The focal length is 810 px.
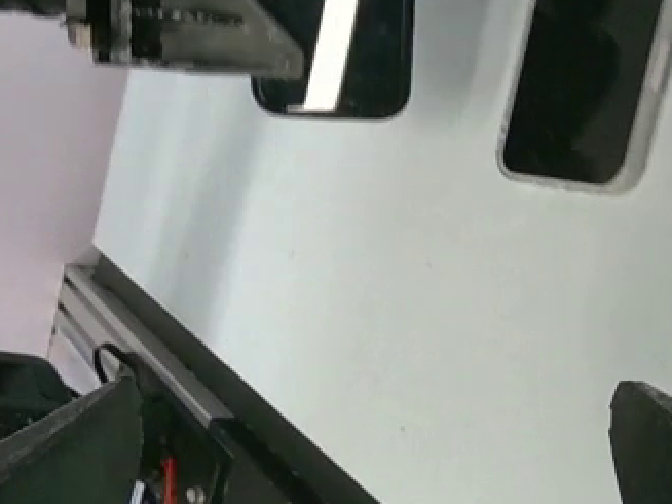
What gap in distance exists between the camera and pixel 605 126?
0.32 metres

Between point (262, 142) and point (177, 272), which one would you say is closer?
point (262, 142)

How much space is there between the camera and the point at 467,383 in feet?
1.25

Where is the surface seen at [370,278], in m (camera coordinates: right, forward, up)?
(0.020, 0.453, -0.015)

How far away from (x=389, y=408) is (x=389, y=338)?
0.04 meters

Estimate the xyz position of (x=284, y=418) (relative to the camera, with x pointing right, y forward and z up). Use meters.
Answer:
(-0.033, 0.519, -0.108)

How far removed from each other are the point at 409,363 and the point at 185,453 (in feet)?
0.79

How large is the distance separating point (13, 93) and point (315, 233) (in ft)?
1.43

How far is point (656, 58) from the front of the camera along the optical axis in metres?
0.31

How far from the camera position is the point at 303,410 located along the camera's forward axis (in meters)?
0.49

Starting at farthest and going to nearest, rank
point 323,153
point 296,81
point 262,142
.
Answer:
point 262,142 → point 323,153 → point 296,81

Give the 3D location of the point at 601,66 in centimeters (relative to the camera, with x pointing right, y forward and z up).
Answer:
(10.9, 33.0, 7.6)

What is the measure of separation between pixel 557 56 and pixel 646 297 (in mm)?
114

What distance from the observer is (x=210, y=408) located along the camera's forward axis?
1.909 feet

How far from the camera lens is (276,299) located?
53.3 centimetres

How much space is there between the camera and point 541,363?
0.35 metres

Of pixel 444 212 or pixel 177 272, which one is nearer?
pixel 444 212

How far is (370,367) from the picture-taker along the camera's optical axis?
0.44m

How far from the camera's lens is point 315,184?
51.2 centimetres

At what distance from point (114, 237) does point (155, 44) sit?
438 mm

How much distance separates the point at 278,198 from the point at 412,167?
0.14 m

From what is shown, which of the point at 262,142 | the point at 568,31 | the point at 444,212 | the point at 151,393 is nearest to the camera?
the point at 568,31

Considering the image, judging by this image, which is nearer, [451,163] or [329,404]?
[451,163]
